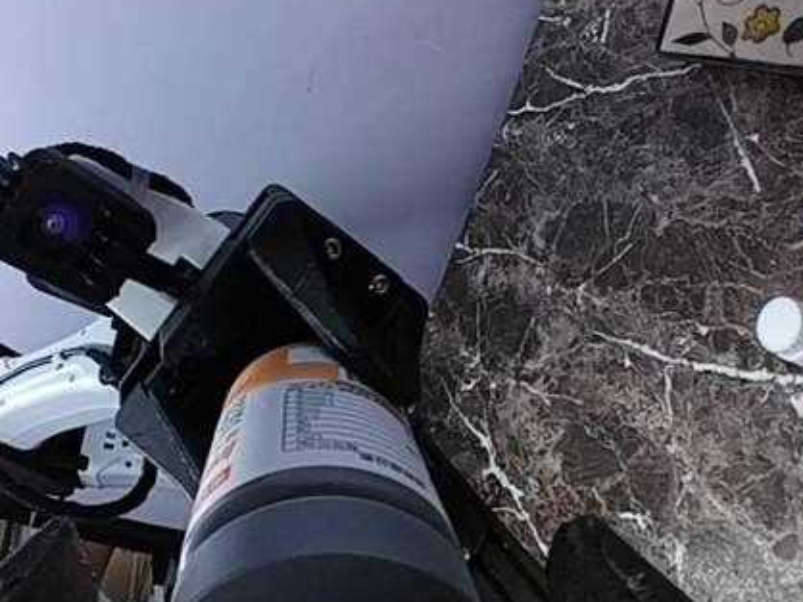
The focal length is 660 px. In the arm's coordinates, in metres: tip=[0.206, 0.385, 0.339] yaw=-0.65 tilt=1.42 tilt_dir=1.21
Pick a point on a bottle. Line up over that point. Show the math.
Bottle: at (796, 329)
Going straight down, the gripper lands at: (322, 559)
Error right in the image ≈ -0.002 m
Error up in the image ≈ 0.127 m
Image right, in the arm's axes = (cos(yaw), sin(yaw)) = (cos(-0.65), sin(-0.65)) = (0.796, -0.605)
Image up, in the arm's axes = (-sin(yaw), cos(yaw)) = (0.605, 0.796)
Move = error right × image right + error up × image up = -0.002 × (0.796, -0.605) + 0.127 × (0.605, 0.796) = (0.075, 0.102) m
Target = tip + move = (0.206, 0.385) + (0.075, 0.102) = (0.281, 0.487) m
Length of the move = √(0.075² + 0.102²) = 0.127 m
Lined up already (within 0.02 m)? 0.127 ≥ 0.02, so no
